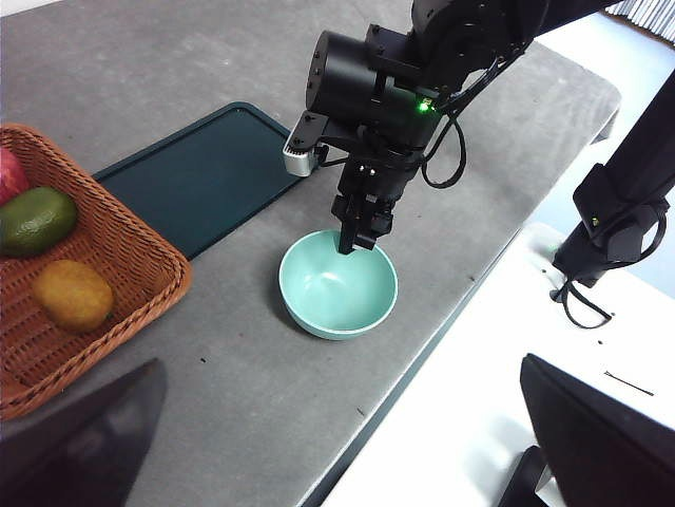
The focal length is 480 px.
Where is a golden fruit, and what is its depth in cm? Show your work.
Location: (74, 295)
Opposite edges: (45, 266), (101, 322)
Size in pixels = sqrt((101 - 45)^2 + (322 - 266)^2) = 79 px
Actual size: about 7.0 cm
Distance = focal length * actual size / size in pixels = 480 * 7.0 / 79 = 42.5 cm
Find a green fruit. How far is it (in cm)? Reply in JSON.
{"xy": [35, 221], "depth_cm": 45.4}
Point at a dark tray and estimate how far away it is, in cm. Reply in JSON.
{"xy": [207, 174], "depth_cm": 60.1}
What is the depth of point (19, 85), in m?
0.640
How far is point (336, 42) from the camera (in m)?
0.343
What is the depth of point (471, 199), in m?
0.665
